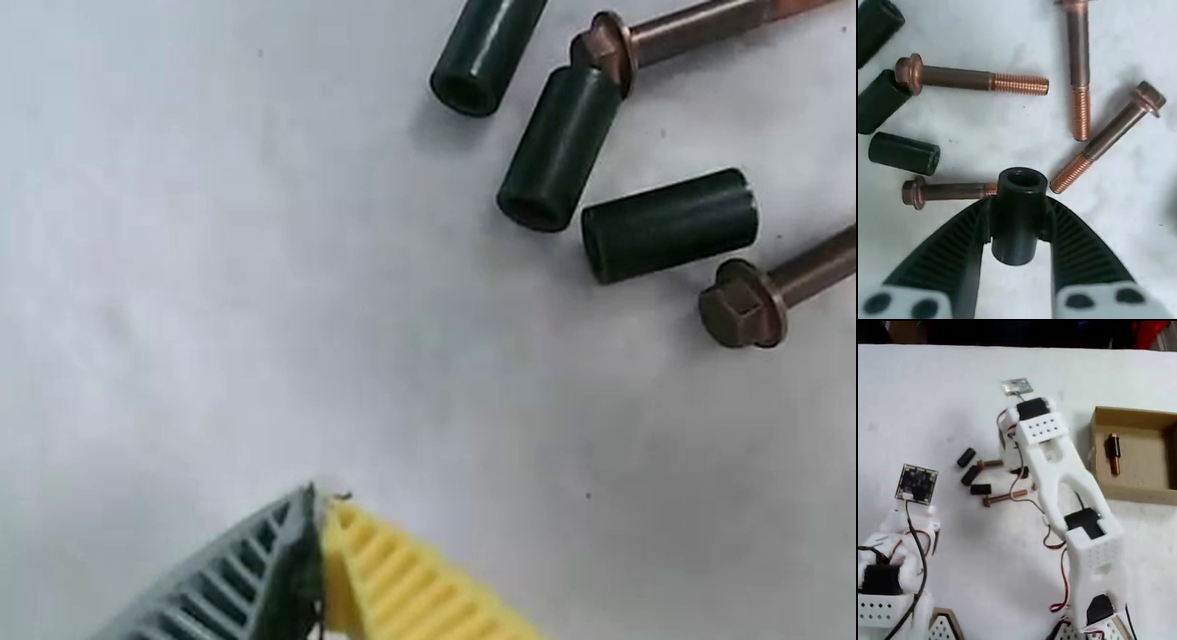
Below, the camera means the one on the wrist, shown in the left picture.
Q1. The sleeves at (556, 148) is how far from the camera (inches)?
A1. About 7.0 in from the camera.

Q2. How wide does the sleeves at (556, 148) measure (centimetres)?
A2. About 1.6 cm across.

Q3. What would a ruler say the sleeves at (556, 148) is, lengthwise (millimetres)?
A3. 35 mm or so.

